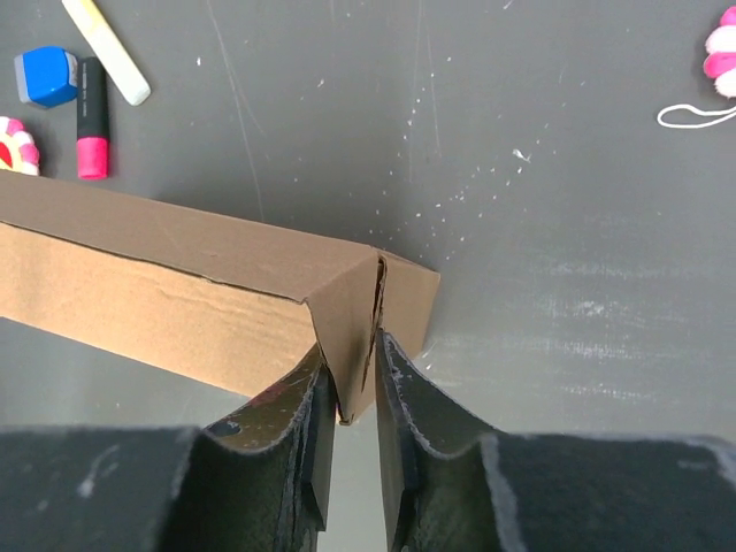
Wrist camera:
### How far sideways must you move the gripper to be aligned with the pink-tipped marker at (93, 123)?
Left: 233 millimeters.

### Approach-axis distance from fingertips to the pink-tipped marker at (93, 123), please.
272 millimeters.

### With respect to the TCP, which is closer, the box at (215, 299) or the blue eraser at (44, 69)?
The box.

